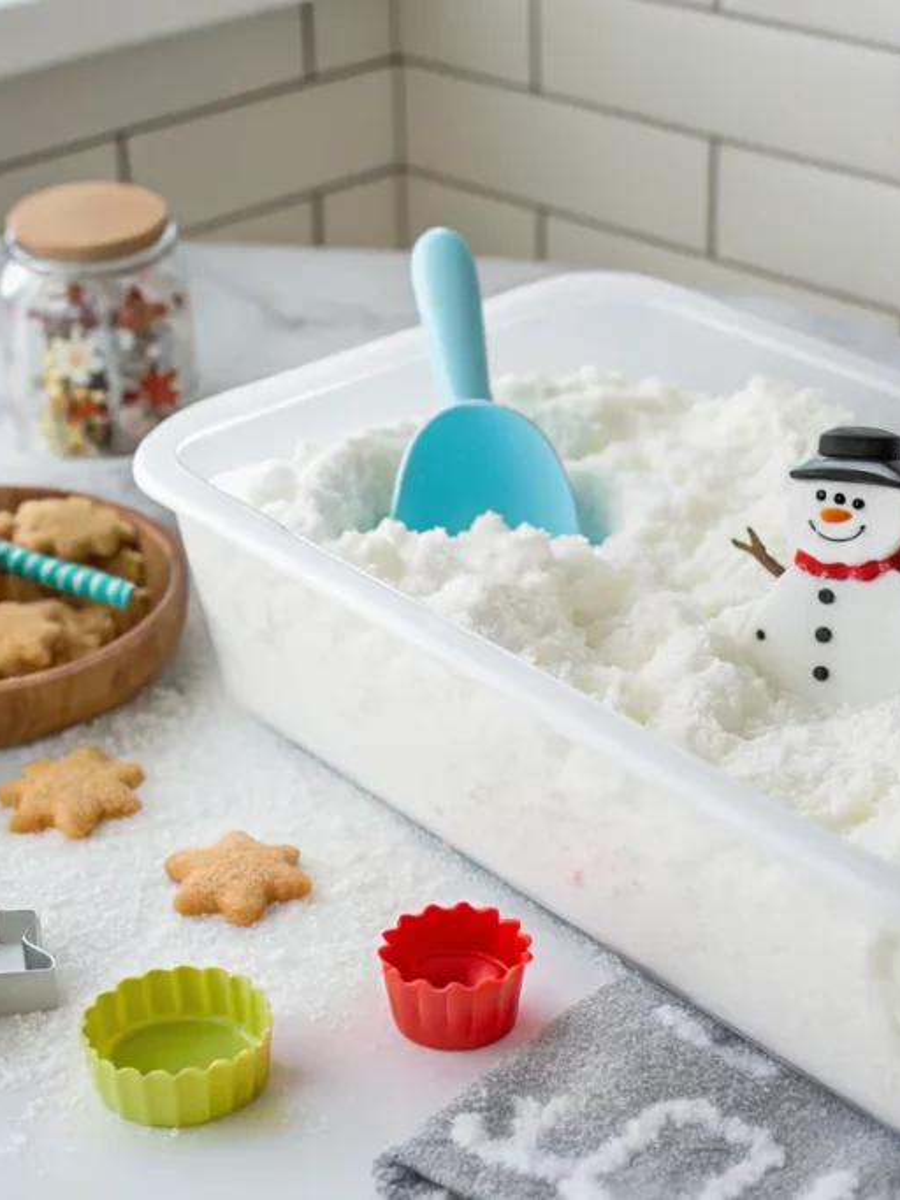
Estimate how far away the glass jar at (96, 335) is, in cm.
118.8
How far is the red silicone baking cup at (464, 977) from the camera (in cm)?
80.4
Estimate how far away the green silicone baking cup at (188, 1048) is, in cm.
77.5
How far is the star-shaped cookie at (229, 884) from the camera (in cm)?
86.0
